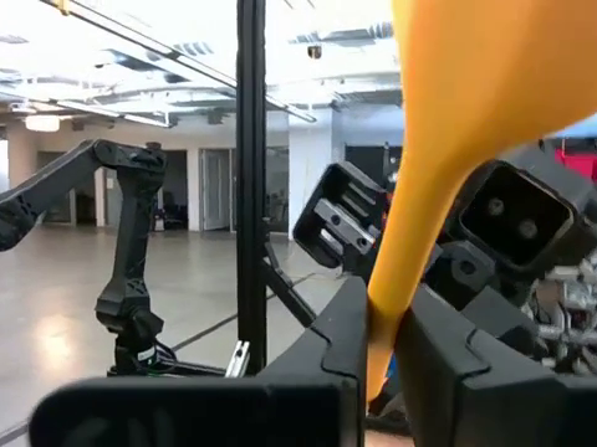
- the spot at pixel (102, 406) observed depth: 0.04 meters
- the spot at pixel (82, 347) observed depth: 3.15 meters
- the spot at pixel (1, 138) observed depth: 5.23 meters
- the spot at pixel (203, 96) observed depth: 5.32 meters
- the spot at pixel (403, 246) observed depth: 0.07 meters
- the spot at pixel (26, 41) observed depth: 4.39 meters
